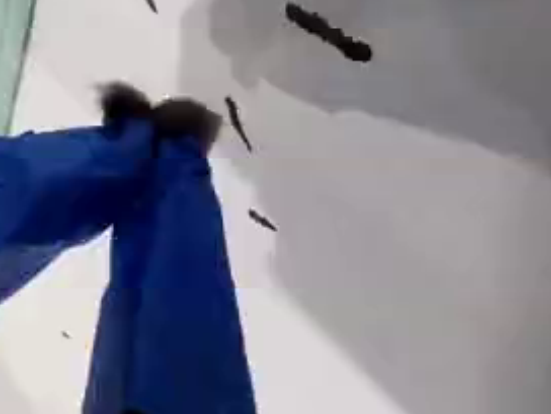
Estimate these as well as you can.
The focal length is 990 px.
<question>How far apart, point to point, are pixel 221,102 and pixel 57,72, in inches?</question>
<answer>2.2</answer>
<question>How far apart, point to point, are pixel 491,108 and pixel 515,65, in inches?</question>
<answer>0.3</answer>
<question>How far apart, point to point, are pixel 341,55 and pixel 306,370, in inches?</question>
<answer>2.6</answer>
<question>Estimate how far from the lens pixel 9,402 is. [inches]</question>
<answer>12.2</answer>
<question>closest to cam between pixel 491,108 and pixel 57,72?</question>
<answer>pixel 491,108</answer>
